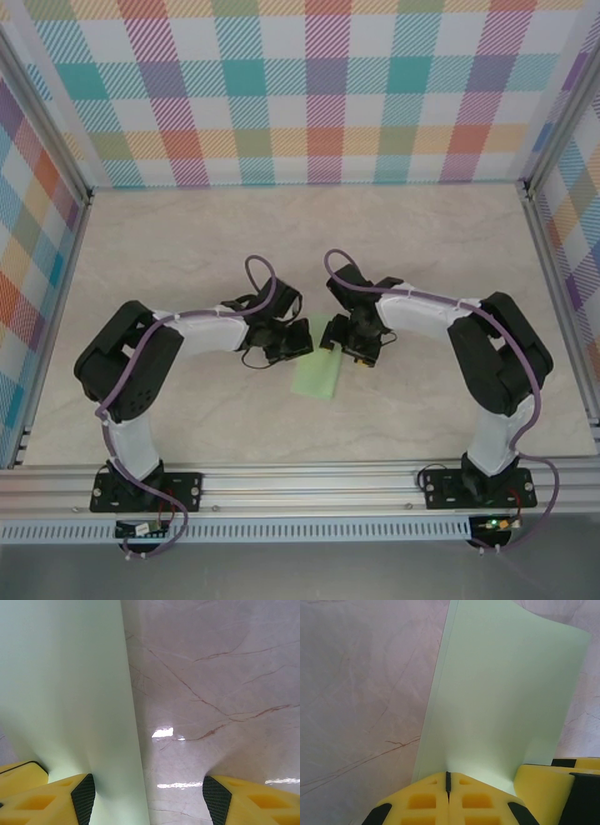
The estimated depth of the pale-green paper located at x=502, y=694 from the camera is 10 cm.
The camera's distance to the surface at x=566, y=714 comes out to 14 cm.
The distance from the camera to the surface at x=573, y=773 is 7 cm.
The distance between the lens and the surface at x=405, y=758 is 8 cm.
